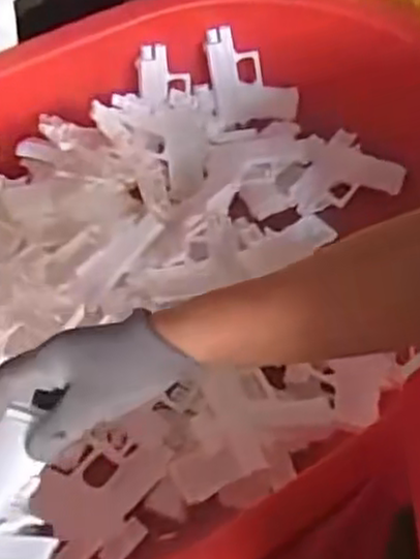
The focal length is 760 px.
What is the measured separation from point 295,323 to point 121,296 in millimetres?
363

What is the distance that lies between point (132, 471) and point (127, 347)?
11.01 inches

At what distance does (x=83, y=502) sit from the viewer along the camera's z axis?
0.718m

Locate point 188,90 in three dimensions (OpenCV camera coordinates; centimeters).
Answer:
(-2.5, -23.3, 92.9)

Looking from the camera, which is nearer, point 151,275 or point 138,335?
point 138,335

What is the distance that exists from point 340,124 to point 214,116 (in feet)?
0.519

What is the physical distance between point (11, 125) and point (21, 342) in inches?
11.39

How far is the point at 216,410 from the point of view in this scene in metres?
0.701

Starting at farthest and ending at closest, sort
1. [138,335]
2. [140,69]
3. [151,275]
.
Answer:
1. [140,69]
2. [151,275]
3. [138,335]

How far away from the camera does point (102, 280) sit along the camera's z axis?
0.822m

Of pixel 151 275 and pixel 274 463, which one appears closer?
pixel 274 463

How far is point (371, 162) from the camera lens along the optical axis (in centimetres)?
91.1

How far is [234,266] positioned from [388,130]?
0.262m

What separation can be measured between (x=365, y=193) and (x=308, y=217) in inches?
3.03

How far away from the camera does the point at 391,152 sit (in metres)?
0.913

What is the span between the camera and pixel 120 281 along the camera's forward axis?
0.827m

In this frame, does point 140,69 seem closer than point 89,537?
No

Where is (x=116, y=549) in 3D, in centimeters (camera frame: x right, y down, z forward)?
(-8.4, 24.6, 70.2)

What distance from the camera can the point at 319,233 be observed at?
88.1cm

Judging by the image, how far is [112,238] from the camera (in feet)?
2.669

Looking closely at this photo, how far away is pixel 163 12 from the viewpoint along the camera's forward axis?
2.844 ft

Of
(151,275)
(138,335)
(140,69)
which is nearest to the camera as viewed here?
(138,335)

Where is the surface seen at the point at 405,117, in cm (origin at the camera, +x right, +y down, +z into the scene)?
(23.1, -19.2, 88.0)
